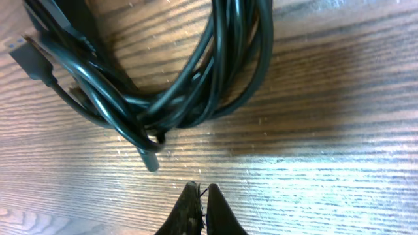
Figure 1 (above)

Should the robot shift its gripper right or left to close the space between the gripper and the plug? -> left
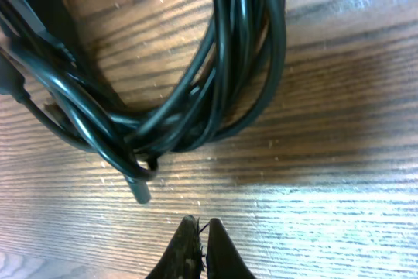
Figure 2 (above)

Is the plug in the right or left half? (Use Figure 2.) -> left
